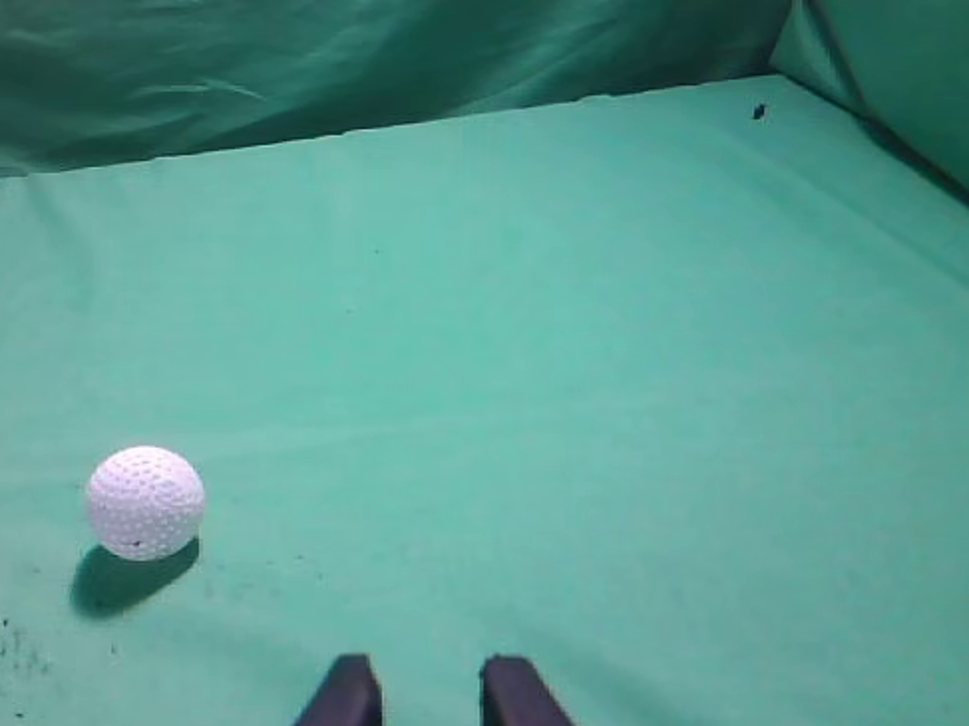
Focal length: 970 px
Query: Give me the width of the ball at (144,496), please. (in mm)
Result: Roughly 37 mm.
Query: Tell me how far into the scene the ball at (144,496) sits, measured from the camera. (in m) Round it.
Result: Roughly 0.32 m.
